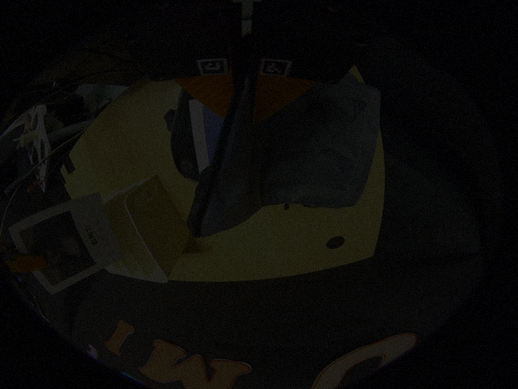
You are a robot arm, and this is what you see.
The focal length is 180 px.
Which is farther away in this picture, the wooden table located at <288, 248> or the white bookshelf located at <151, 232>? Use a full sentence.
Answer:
When the wooden table located at <288, 248> and the white bookshelf located at <151, 232> are compared by camera distance, the farther is the wooden table.
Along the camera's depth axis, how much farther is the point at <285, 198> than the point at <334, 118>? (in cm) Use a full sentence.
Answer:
The depth of the point at <285, 198> exceeds that of the point at <334, 118> by 10.8 centimetres.
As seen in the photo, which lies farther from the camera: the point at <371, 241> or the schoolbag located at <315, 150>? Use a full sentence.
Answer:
Of the point at <371, 241> and the schoolbag located at <315, 150>, the one sitting further away is the point at <371, 241>.
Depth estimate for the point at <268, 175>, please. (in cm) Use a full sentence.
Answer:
The range from the camera to the point at <268, 175> is 33.4 centimetres.
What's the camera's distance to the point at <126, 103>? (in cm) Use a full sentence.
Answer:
In camera coordinates, the point at <126, 103> has a depth of 28.3 centimetres.
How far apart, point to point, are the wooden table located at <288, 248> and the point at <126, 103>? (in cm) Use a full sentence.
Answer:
The distance from the wooden table located at <288, 248> to the point at <126, 103> is 64.7 centimetres.
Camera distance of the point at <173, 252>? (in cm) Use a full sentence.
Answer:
Measured from the camera, the point at <173, 252> is 38.6 centimetres away.
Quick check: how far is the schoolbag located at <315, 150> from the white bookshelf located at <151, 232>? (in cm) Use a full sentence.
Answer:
The distance of the schoolbag located at <315, 150> from the white bookshelf located at <151, 232> is about 40.2 centimetres.
